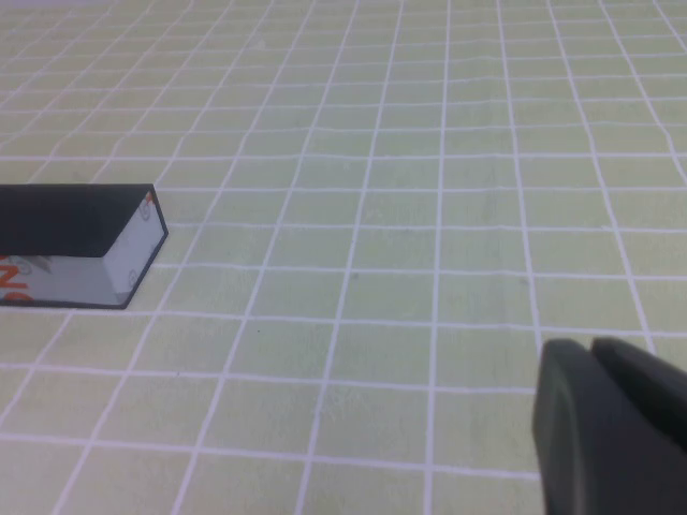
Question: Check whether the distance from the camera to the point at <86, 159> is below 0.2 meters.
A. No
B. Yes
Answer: A.

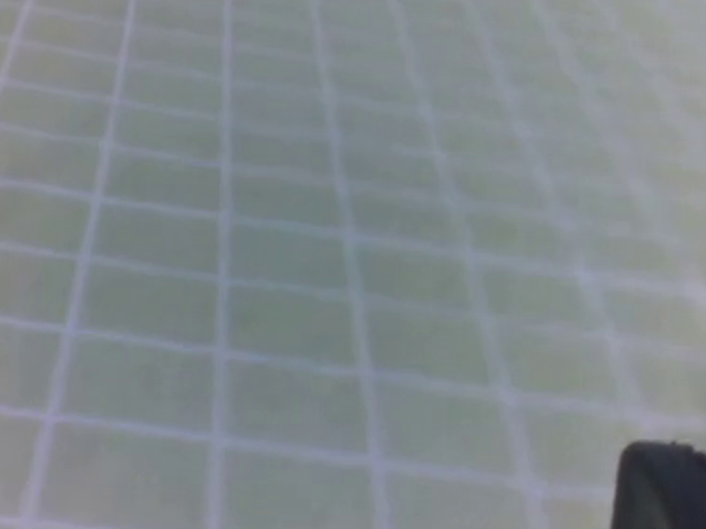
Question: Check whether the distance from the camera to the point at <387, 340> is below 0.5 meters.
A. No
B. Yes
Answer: B.

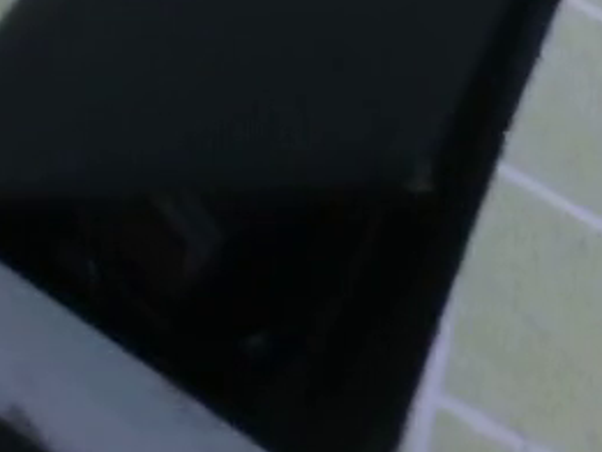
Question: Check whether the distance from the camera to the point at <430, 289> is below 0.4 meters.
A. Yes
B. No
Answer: A.

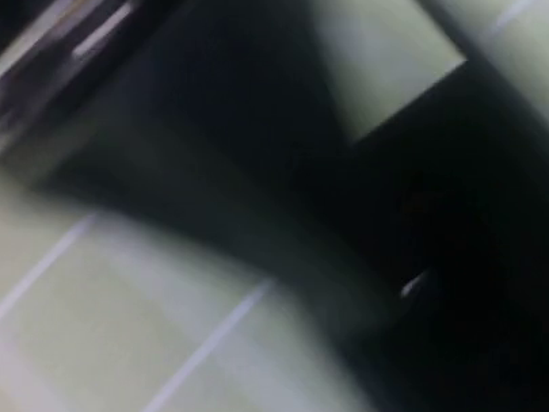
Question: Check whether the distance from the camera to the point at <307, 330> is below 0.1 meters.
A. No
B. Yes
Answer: A.

